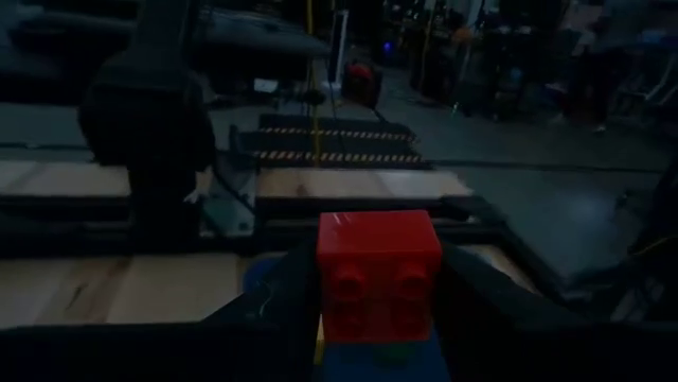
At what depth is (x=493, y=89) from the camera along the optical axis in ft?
13.56

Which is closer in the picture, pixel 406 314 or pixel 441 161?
pixel 406 314

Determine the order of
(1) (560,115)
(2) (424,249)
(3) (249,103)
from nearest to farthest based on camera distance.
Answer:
(2) (424,249) → (3) (249,103) → (1) (560,115)

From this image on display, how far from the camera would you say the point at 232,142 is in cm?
46.1

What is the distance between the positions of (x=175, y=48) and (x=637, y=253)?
91.36 inches

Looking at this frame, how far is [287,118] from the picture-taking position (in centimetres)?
302.5

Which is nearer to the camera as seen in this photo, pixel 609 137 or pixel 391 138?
pixel 391 138

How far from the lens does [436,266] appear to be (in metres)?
0.09

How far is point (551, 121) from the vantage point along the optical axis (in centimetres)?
432.6

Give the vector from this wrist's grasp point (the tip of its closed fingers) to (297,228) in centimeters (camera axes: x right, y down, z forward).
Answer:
(-5.6, 1.9, 24.6)

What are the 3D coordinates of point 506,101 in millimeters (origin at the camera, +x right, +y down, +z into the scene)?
(1992, -1097, 4131)

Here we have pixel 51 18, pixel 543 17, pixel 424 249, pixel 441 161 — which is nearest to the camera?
pixel 424 249

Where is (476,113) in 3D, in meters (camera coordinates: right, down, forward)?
(1.669, -0.984, 4.262)

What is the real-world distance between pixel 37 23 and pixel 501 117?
4.44m

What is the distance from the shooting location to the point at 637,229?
2.23 m

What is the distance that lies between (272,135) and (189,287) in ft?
8.01

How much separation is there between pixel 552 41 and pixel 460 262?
4820 millimetres

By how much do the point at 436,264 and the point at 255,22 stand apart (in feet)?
2.58

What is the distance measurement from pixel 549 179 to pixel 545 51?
2.04 m

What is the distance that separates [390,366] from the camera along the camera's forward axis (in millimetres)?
213

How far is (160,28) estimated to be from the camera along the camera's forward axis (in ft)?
0.93

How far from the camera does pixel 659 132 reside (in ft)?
13.23

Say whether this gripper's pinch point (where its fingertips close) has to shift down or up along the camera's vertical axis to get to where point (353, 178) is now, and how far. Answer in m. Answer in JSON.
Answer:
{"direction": "up", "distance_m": 0.038}

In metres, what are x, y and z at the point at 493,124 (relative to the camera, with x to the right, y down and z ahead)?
(1.718, -0.767, 3.893)

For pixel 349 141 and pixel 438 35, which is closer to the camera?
pixel 349 141

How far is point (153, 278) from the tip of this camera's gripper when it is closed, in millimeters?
258

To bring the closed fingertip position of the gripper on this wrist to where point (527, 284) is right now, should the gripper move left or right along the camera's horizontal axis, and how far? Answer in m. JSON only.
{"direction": "right", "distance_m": 0.178}
